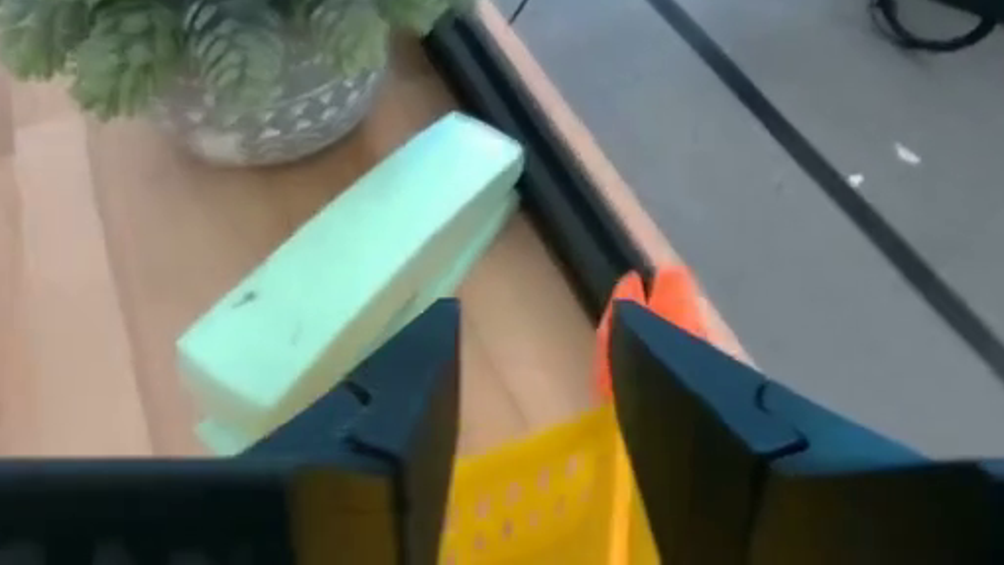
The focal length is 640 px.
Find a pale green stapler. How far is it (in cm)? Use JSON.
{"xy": [378, 256], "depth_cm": 15.7}
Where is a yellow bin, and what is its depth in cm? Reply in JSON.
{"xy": [546, 506], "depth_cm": 13.5}
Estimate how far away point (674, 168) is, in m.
1.345
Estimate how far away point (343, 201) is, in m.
0.167
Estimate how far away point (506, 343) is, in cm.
19.8
